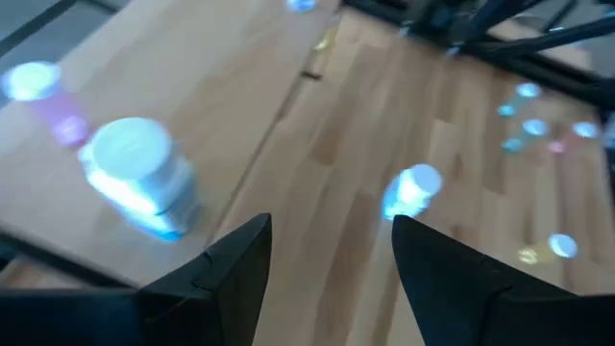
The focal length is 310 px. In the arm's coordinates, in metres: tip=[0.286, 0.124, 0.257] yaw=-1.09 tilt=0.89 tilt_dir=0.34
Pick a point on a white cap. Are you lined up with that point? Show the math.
White cap: at (31, 81)
Spot straight below the gripper: (278, 318)
Offset right in the picture ≈ -0.176 m
Offset up in the picture ≈ 0.109 m
Picture right, in the arm's axes = (cos(yaw), sin(yaw)) = (cos(-1.09), sin(-1.09)) = (0.462, -0.887)
Picture up, in the arm's axes = (-sin(yaw), cos(yaw)) = (0.887, 0.462)
Move = offset right × picture right + offset up × picture up = -0.176 × (0.462, -0.887) + 0.109 × (0.887, 0.462) = (0.015, 0.206) m
Goal = tip + move = (0.286, 0.124) + (0.015, 0.206) = (0.301, 0.330) m
Distance to move = √(0.015² + 0.206²) = 0.207 m
Lined up (within 0.02 m)? 0.207 ≥ 0.02, so no
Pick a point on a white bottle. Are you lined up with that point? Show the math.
White bottle: at (137, 167)
Spot straight below the gripper: (278, 318)
Offset right in the picture ≈ -0.090 m
Offset up in the picture ≈ 0.042 m
Picture right, in the arm's axes = (cos(yaw), sin(yaw)) = (cos(-1.09), sin(-1.09)) = (0.462, -0.887)
Picture up, in the arm's axes = (-sin(yaw), cos(yaw)) = (0.887, 0.462)
Move = offset right × picture right + offset up × picture up = -0.090 × (0.462, -0.887) + 0.042 × (0.887, 0.462) = (-0.004, 0.099) m
Goal = tip + move = (0.286, 0.124) + (-0.004, 0.099) = (0.282, 0.223) m
Distance to move = √((-0.004)² + 0.099²) = 0.099 m
Lined up (within 0.02 m)? 0.099 ≥ 0.02, so no
